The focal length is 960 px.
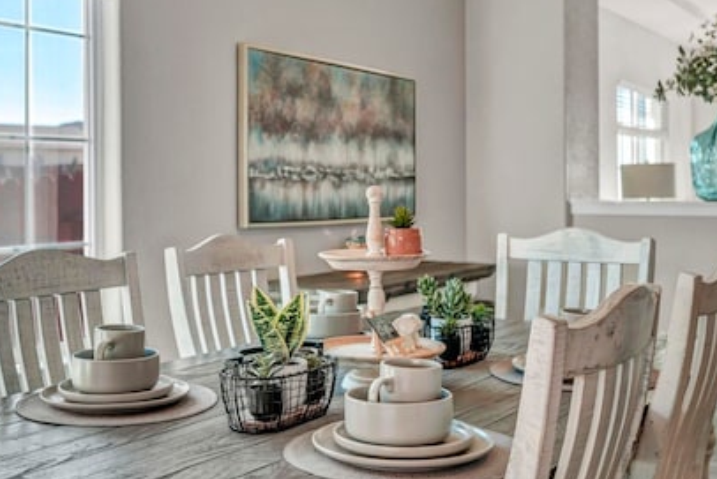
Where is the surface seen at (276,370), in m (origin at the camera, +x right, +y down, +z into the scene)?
(-0.14, 0.22, 1.60)

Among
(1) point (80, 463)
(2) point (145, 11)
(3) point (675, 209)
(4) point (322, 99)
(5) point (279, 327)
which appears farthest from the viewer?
(3) point (675, 209)

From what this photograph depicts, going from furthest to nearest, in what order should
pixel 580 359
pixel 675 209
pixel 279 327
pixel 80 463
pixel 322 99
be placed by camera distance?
1. pixel 675 209
2. pixel 322 99
3. pixel 279 327
4. pixel 80 463
5. pixel 580 359

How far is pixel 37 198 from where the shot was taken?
3037mm

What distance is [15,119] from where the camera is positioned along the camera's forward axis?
294 centimetres

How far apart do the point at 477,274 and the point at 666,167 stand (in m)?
1.70

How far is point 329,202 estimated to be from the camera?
14.1 ft

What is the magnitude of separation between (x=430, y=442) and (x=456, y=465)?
0.06 meters

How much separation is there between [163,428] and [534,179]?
3968mm

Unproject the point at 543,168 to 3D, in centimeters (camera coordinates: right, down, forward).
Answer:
(100, -39, 527)

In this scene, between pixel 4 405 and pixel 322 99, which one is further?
pixel 322 99

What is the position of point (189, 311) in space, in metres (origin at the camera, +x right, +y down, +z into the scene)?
(-0.57, 0.24, 3.24)

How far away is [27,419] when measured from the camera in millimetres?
1617

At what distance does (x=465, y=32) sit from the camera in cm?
545

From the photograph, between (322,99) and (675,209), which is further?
(675,209)

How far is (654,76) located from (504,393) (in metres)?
7.53

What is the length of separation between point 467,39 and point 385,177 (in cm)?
121

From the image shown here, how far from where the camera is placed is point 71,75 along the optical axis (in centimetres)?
315

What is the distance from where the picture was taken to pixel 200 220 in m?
3.59

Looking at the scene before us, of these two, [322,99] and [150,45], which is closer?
[150,45]

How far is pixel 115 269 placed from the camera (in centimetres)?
224

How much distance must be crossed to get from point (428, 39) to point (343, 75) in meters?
0.91

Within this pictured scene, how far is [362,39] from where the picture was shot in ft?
15.0
